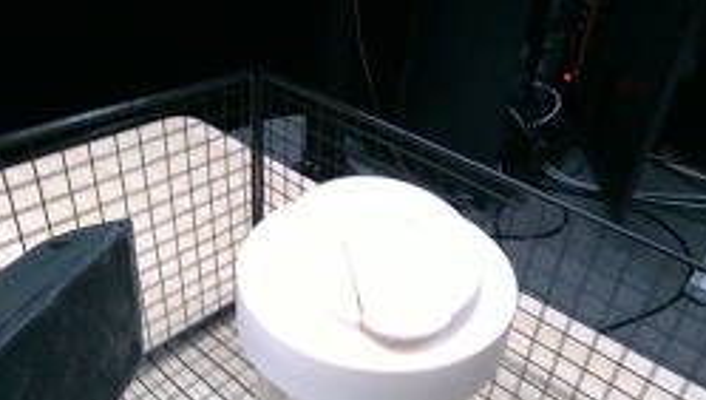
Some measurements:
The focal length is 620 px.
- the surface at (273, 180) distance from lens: 56 centimetres.
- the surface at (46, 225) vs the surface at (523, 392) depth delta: 11 centimetres.
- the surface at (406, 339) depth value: 15 centimetres.
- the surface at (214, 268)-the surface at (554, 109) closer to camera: The surface at (214, 268).
